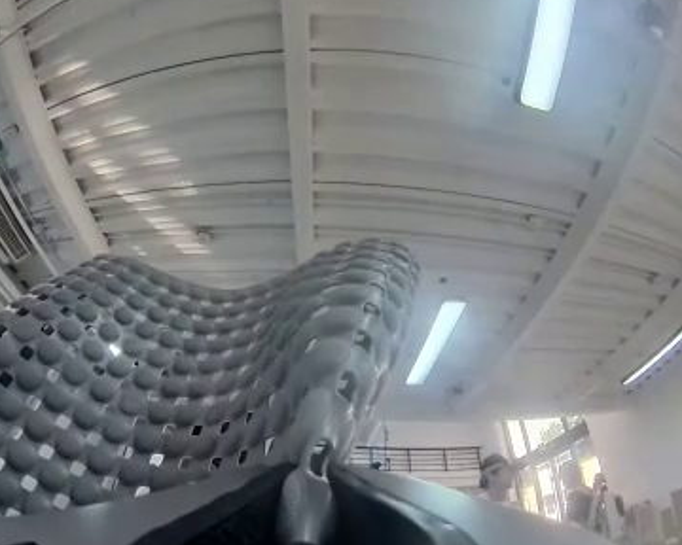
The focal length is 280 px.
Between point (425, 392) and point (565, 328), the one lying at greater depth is point (425, 392).
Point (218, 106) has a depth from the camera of 1.39m.
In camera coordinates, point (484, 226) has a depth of 1.86m.
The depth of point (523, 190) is 1.68m.
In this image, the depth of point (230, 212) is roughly 1.80m.
